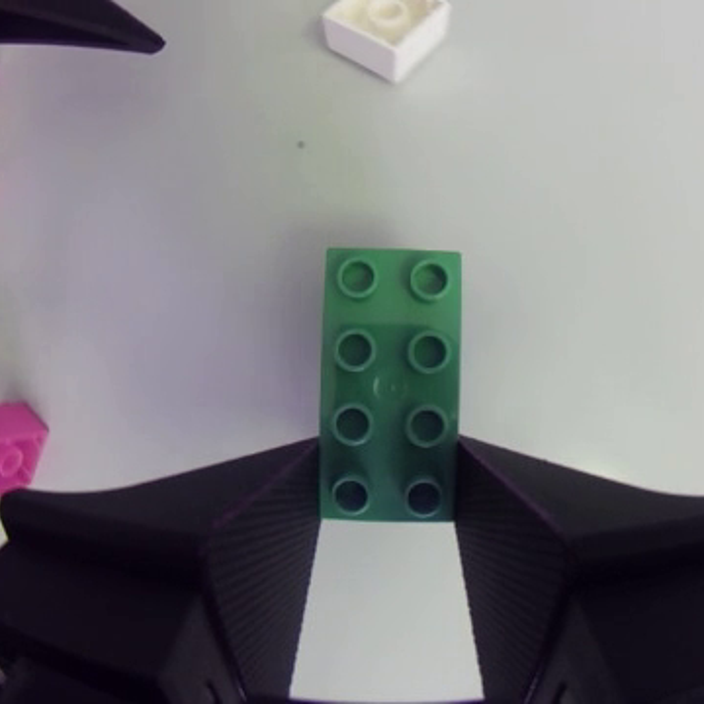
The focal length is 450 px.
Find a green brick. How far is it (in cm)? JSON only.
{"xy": [392, 286], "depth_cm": 9.7}
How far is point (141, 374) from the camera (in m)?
0.14
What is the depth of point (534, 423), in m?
0.14
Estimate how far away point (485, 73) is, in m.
0.14
